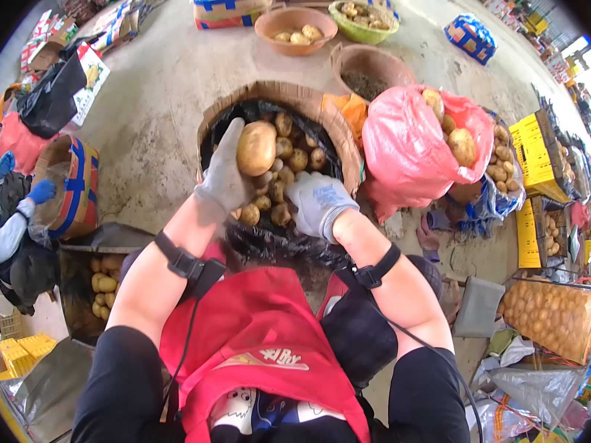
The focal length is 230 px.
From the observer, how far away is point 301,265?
0.79 meters

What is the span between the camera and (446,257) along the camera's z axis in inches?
32.69

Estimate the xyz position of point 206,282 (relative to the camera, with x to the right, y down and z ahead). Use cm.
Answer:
(-13.6, 9.2, 31.8)

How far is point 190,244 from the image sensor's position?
0.976 feet

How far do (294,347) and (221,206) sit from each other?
28.8cm

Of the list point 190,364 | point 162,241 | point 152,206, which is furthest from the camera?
point 152,206

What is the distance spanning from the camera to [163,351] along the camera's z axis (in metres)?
0.33

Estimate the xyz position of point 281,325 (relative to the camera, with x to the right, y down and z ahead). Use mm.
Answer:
(-30, 216, 437)

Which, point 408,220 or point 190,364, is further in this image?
point 408,220

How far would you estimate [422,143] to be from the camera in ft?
1.27

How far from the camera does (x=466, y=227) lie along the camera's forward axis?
86.8cm

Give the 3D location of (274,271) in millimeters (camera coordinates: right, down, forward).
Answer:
(-58, 140, 621)

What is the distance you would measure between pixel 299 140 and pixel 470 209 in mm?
760

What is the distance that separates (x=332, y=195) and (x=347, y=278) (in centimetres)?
13.9

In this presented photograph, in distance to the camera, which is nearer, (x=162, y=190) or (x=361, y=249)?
(x=361, y=249)

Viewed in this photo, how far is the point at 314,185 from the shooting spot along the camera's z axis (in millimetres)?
348

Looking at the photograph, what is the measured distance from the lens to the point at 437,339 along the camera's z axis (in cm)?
24.1

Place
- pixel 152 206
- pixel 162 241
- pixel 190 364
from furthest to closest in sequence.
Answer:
pixel 152 206 > pixel 190 364 > pixel 162 241

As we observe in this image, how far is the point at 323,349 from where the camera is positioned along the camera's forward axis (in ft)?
1.31

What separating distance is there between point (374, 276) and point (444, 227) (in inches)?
28.41

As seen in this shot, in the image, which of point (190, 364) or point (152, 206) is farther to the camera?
point (152, 206)

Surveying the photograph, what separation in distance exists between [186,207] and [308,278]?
22.70 inches

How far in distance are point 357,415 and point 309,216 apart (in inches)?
11.03
